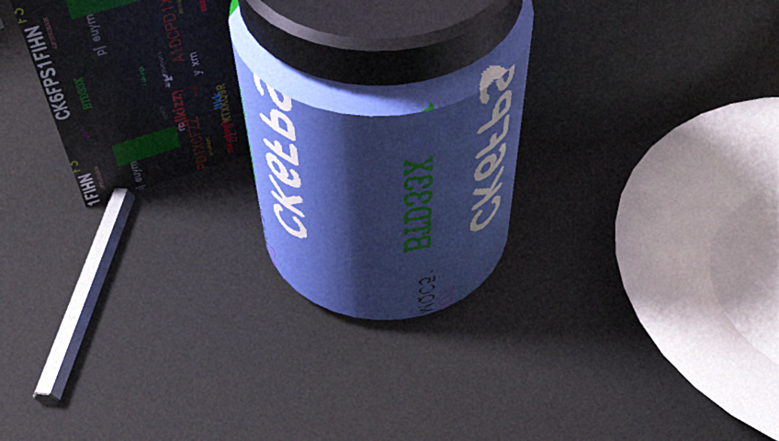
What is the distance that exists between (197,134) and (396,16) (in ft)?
0.430

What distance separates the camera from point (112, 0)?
30.5 cm

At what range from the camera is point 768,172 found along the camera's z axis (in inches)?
14.10

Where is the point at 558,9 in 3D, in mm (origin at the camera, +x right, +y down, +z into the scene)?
(54, -67, 331)

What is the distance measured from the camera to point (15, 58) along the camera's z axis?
0.411 m

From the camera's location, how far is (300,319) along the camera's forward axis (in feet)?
1.084

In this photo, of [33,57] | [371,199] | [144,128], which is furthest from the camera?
[144,128]

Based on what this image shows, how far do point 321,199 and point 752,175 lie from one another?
161 mm

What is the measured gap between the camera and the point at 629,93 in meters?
0.362

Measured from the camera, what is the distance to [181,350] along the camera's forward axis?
0.324 m

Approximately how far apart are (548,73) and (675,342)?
102 mm

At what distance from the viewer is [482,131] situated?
0.894 ft

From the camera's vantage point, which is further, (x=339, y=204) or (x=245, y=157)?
(x=245, y=157)

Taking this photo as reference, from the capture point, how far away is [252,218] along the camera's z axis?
35.7 centimetres

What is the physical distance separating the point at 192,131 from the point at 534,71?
0.118 meters

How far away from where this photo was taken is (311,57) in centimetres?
24.9

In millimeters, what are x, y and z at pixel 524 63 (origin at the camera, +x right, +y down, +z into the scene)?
(36, -41, 275)

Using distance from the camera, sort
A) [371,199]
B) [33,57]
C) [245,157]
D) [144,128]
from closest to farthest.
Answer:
[371,199], [33,57], [144,128], [245,157]

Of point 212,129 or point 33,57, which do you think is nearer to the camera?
point 33,57

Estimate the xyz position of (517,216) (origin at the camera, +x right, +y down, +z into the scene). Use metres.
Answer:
(0.044, -0.001, 0.356)

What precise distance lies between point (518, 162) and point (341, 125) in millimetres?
128

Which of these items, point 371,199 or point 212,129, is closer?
point 371,199
